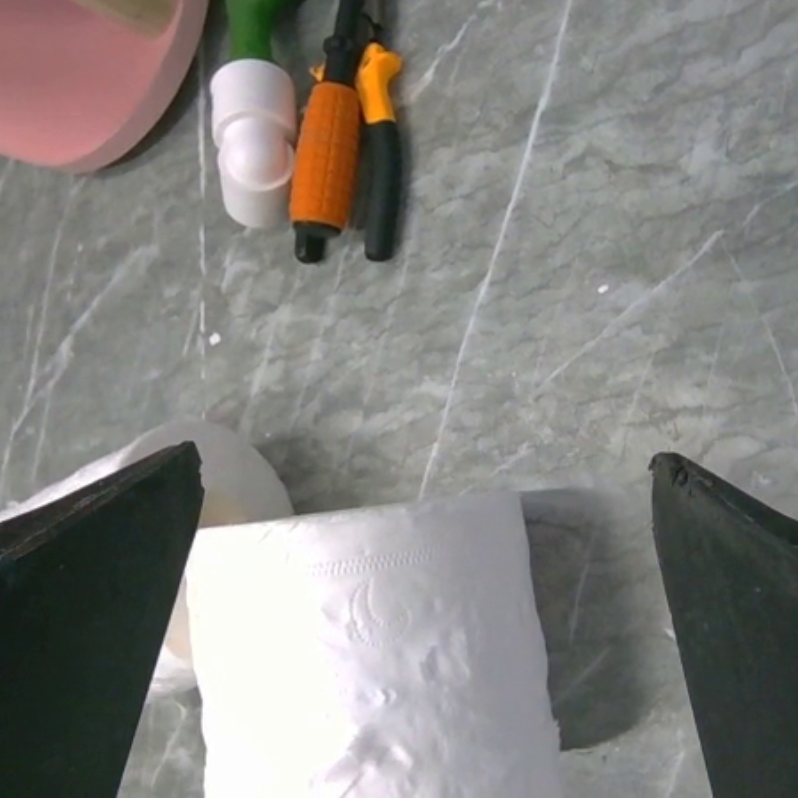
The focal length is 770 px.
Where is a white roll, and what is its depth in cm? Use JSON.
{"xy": [365, 621], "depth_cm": 21.3}
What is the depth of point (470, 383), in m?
0.318
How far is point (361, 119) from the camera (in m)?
0.342
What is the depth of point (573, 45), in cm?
30.8
